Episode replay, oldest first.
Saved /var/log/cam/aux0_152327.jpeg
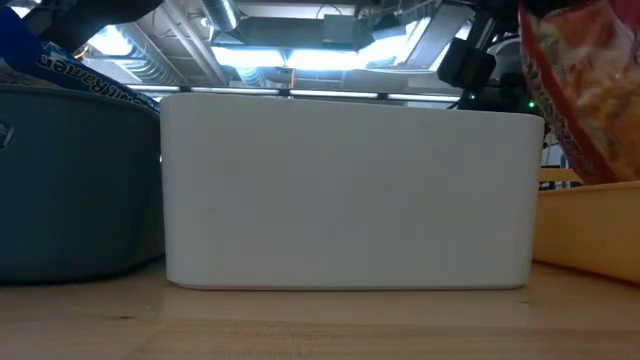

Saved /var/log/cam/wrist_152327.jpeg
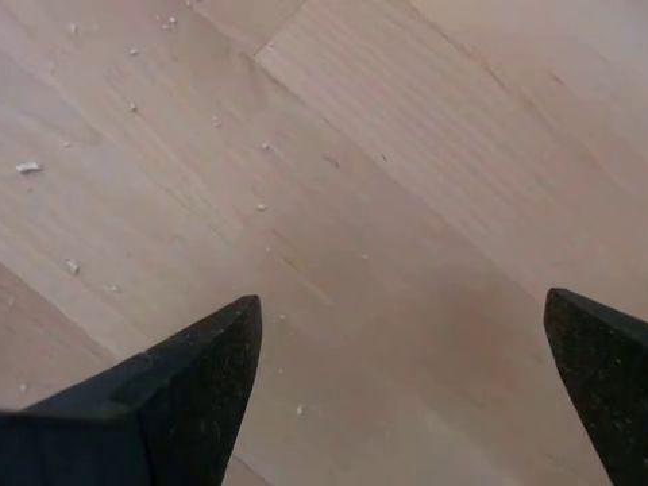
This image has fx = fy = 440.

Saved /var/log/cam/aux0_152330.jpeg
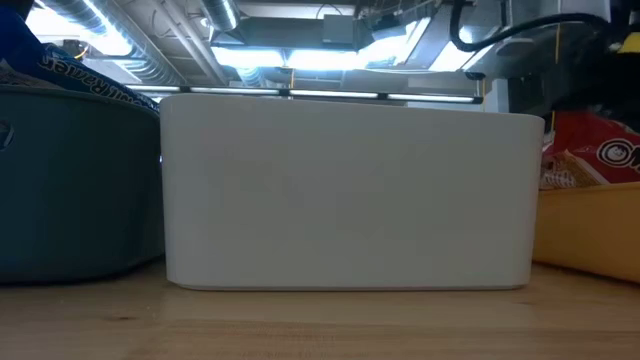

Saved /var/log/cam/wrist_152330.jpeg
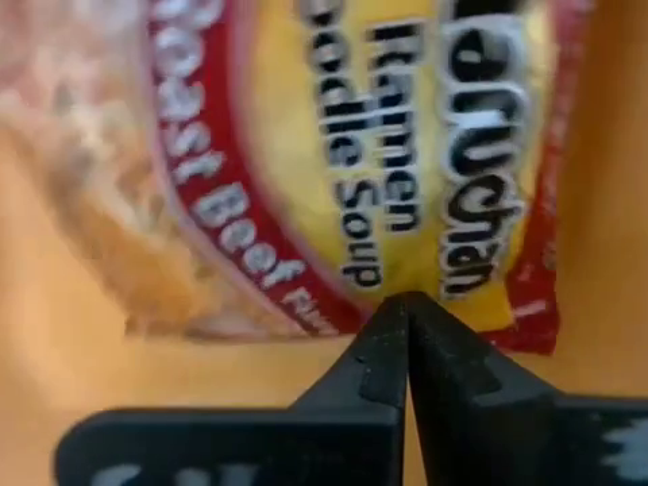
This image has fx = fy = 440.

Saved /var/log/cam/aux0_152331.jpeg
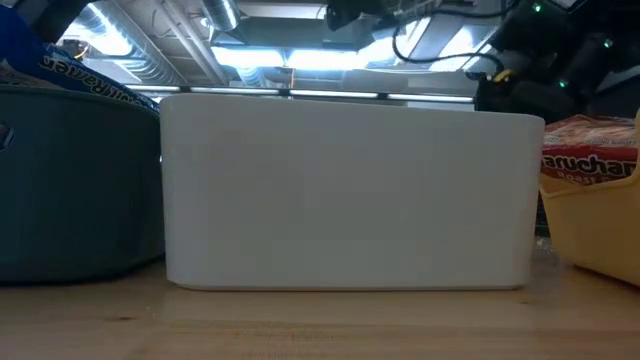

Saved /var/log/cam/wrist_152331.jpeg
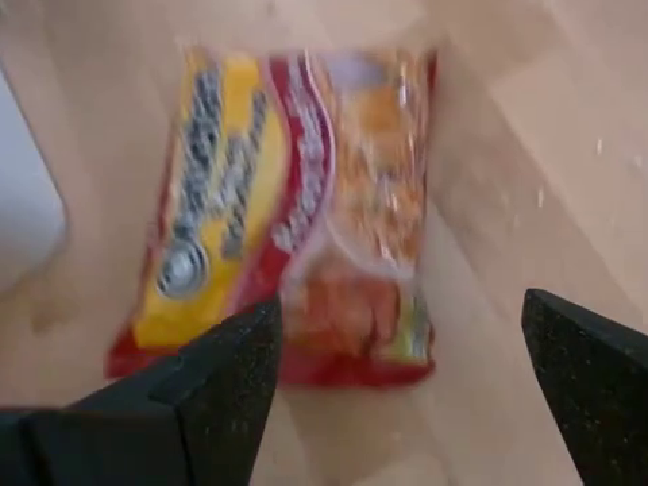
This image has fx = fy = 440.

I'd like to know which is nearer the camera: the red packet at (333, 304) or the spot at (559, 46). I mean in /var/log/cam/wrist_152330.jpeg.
spot at (559, 46)

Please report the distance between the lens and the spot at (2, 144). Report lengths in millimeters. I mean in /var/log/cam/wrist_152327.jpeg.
138

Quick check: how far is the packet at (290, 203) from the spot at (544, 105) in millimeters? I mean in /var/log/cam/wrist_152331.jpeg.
127

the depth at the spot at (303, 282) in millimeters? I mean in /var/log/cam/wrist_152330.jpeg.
108

